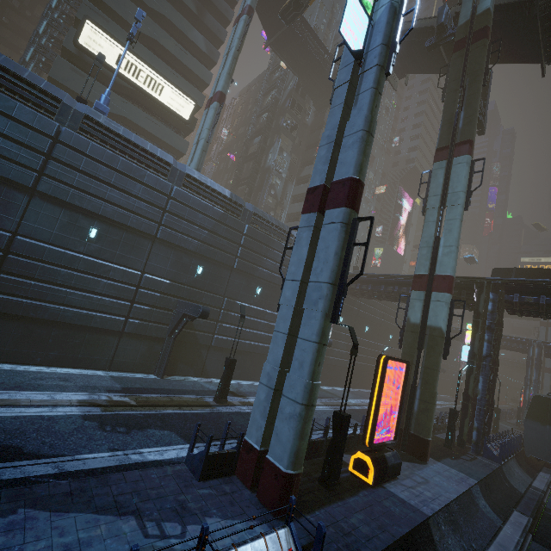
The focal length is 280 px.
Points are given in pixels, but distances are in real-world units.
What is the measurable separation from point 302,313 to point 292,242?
16.7 m

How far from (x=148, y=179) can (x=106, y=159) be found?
7.54 ft

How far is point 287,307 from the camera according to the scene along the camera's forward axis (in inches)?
370

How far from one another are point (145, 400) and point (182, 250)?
31.0 ft

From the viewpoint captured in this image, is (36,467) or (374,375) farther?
(374,375)

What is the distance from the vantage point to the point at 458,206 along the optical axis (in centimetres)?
1678

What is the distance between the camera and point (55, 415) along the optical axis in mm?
9695

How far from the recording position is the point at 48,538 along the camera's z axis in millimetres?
5270

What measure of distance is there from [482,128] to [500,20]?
7.70 meters

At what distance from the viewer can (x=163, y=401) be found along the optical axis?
13.4 meters

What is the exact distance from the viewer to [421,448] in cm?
1439

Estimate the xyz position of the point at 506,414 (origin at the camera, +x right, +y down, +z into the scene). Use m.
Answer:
(33.27, 20.01, 39.66)

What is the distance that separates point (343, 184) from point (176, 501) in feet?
33.7

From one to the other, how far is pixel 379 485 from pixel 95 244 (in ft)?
58.4

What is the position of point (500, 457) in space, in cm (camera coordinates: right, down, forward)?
(1449, 1172, 1773)

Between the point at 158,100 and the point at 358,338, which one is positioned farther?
the point at 358,338

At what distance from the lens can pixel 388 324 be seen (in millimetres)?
37500

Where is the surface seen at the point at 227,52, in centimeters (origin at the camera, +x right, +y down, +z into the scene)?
(-424, -1980, 2442)

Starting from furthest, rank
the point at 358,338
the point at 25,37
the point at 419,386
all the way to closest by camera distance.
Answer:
the point at 25,37 > the point at 358,338 > the point at 419,386

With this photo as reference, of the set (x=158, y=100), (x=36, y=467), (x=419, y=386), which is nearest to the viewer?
(x=36, y=467)

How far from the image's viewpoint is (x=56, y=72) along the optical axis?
22.7 meters

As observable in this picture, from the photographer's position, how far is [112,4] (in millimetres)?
25062

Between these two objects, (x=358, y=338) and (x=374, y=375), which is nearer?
(x=374, y=375)
